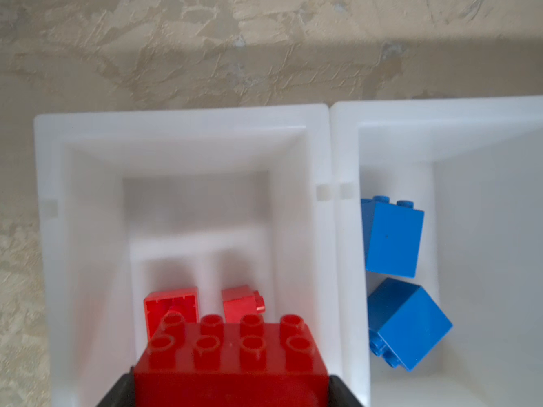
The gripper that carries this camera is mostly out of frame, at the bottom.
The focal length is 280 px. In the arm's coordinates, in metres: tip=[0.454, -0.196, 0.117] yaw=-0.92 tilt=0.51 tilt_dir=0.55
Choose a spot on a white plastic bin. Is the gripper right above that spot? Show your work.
White plastic bin: at (506, 167)
Spot straight below the gripper: (232, 395)
Gap right in the picture ≈ 0.154 m
Gap up in the picture ≈ 0.089 m
Picture right, in the arm's axes = (cos(yaw), sin(yaw)) = (cos(-0.92), sin(-0.92)) = (0.606, -0.796)
Picture up, in the arm's axes = (-sin(yaw), cos(yaw)) = (0.796, 0.606)
Move = gap right * picture right + gap up * picture up = 0.154 * (0.606, -0.796) + 0.089 * (0.796, 0.606) = (0.164, -0.069) m
New position = tip + move = (0.454, -0.196) + (0.164, -0.069) = (0.618, -0.265) m
Length of the move = sqrt(0.164^2 + (-0.069)^2) = 0.178 m
Lined up (within 0.02 m)? 0.178 >= 0.02, so no
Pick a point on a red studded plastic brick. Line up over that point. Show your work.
Red studded plastic brick: at (243, 373)
Spot straight below the gripper: (232, 395)
Gap right in the picture ≈ 0.003 m
Gap up in the picture ≈ 0.010 m
Picture right, in the arm's axes = (cos(yaw), sin(yaw)) = (cos(-0.92), sin(-0.92)) = (0.606, -0.796)
Picture up, in the arm's axes = (-sin(yaw), cos(yaw)) = (0.796, 0.606)
Move = gap right * picture right + gap up * picture up = 0.003 * (0.606, -0.796) + 0.010 * (0.796, 0.606) = (0.010, 0.004) m
New position = tip + move = (0.454, -0.196) + (0.010, 0.004) = (0.464, -0.192) m
Length of the move = sqrt(0.010^2 + 0.004^2) = 0.011 m
Lined up before moving (within 0.02 m)? 0.011 < 0.02, so yes
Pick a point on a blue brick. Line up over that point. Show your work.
Blue brick: at (408, 324)
Spot straight below the gripper: (232, 395)
Gap right in the picture ≈ 0.111 m
Gap up in the picture ≈ 0.005 m
Picture right, in the arm's axes = (cos(yaw), sin(yaw)) = (cos(-0.92), sin(-0.92)) = (0.606, -0.796)
Picture up, in the arm's axes = (-sin(yaw), cos(yaw)) = (0.796, 0.606)
Move = gap right * picture right + gap up * picture up = 0.111 * (0.606, -0.796) + 0.005 * (0.796, 0.606) = (0.071, -0.085) m
New position = tip + move = (0.454, -0.196) + (0.071, -0.085) = (0.525, -0.281) m
Length of the move = sqrt(0.071^2 + (-0.085)^2) = 0.111 m
Lined up before moving (within 0.02 m)? 0.111 >= 0.02, so no
